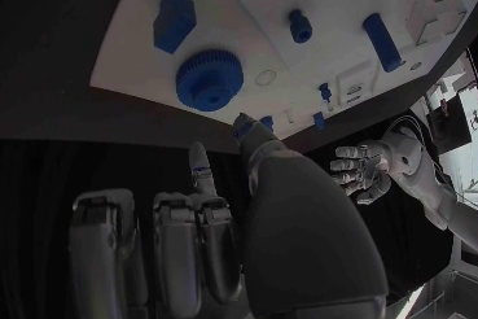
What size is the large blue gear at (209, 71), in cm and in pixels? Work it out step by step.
True size ≈ 4.6 cm
Endpoints: (209, 49), (209, 110)
Size in the image = 110 - 49 = 61 px
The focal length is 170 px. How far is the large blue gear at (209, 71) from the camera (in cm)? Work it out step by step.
Distance = focal length * true size / size in the image = 170 * 4.6 / 61 = 12.8 cm
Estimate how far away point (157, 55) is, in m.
0.10
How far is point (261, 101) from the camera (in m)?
0.22
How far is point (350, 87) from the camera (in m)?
0.22
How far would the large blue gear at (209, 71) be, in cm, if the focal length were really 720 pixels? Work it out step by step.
Distance = focal length * true size / size in the image = 720 * 4.6 / 61 = 54.3 cm
